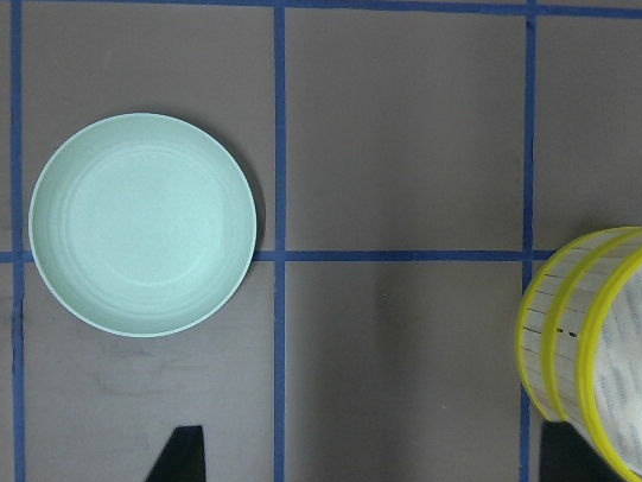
Estimate the camera's range to pixel x=597, y=153. [cm] Digits only.
Answer:
54.3
How far does pixel x=122, y=197 lie from the point of view of this shot? [cm] Digits only.
Answer:
51.6
What's the camera depth reading for pixel x=4, y=323? [cm] Digits only.
Answer:
51.7
